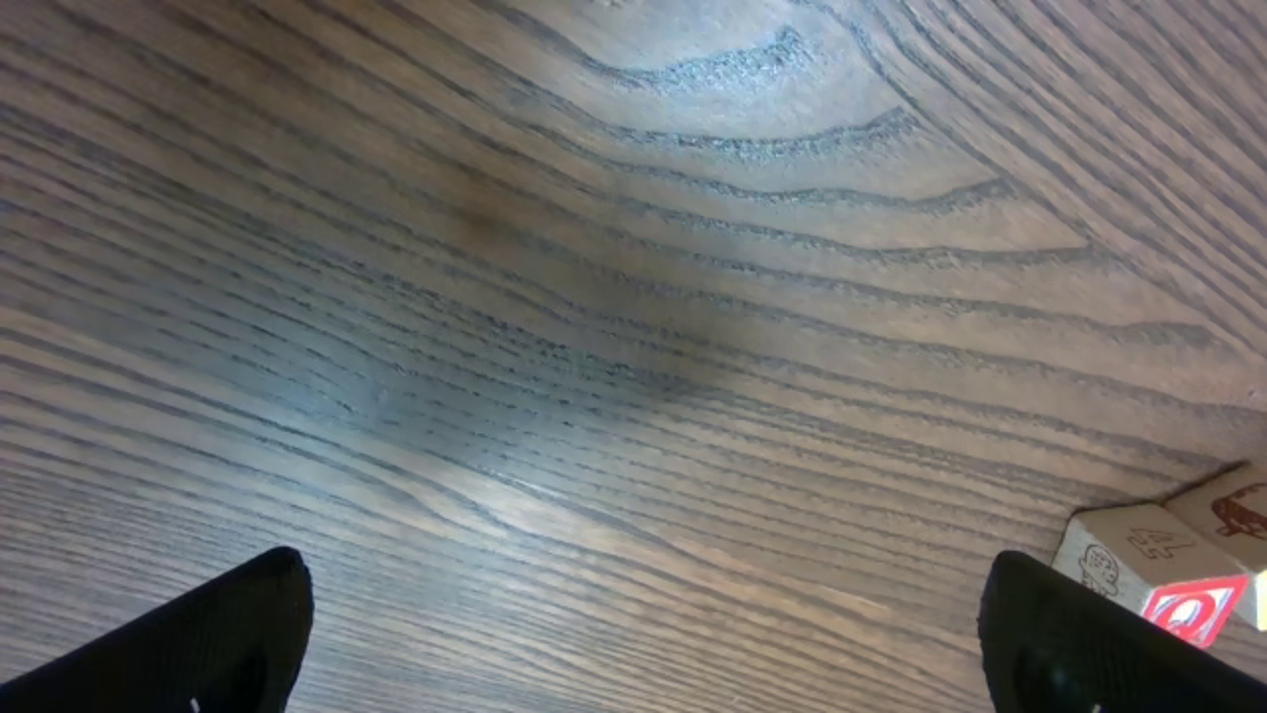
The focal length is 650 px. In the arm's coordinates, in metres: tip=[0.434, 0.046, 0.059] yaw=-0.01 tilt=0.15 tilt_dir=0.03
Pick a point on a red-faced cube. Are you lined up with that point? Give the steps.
Red-faced cube: at (1133, 553)
Where the gripper would land: (591, 378)
Offset right in the picture ≈ 0.154 m
Offset up in the picture ≈ -0.056 m
Picture right, in the arm's axes = (cos(yaw), sin(yaw)) = (cos(-0.01), sin(-0.01)) = (1.000, -0.010)
Picture up, in the arm's axes = (-sin(yaw), cos(yaw)) = (0.010, 1.000)
Move = offset right × picture right + offset up × picture up = 0.154 × (1.000, -0.010) + (-0.056) × (0.010, 1.000) = (0.153, -0.058) m
Goal = tip + move = (0.434, 0.046) + (0.153, -0.058) = (0.587, -0.012) m
Distance to move = √(0.153² + (-0.058)²) = 0.164 m
Lined up (within 0.02 m)? 0.164 ≥ 0.02, so no
